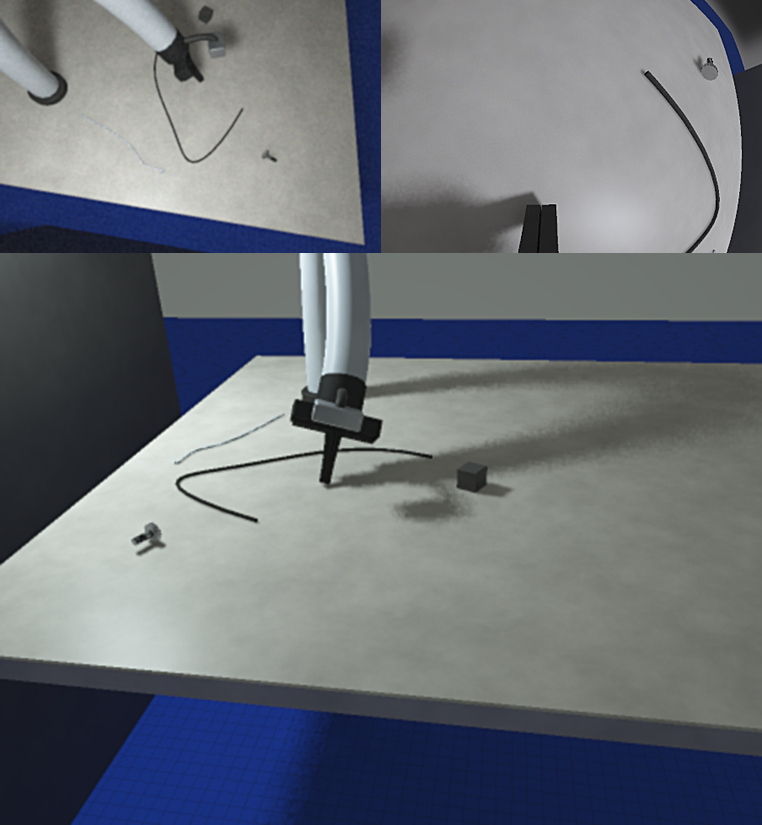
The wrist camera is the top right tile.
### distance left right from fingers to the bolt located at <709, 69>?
right: 19.8 cm

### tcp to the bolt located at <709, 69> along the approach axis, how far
11.5 cm

